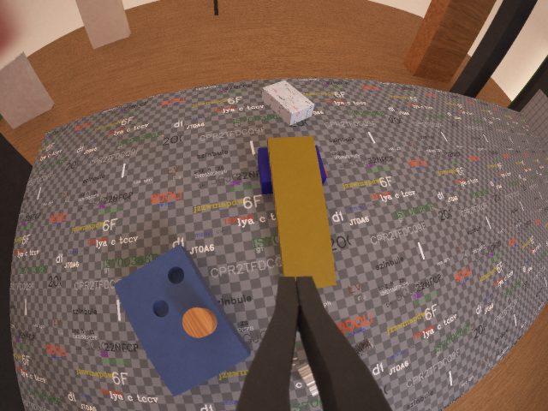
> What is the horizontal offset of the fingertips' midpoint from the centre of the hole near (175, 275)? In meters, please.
0.105
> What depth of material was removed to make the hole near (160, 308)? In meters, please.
0.007
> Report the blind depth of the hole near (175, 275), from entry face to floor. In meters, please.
0.012
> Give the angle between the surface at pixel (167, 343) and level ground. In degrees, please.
0
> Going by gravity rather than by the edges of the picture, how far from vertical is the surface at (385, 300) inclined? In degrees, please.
90
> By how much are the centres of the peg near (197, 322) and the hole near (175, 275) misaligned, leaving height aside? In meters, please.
0.054
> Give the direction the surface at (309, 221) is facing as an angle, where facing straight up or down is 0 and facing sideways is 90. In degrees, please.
14
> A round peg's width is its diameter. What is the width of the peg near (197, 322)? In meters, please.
0.027
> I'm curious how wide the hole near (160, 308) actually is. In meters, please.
0.018
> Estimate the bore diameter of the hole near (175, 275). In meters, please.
0.018
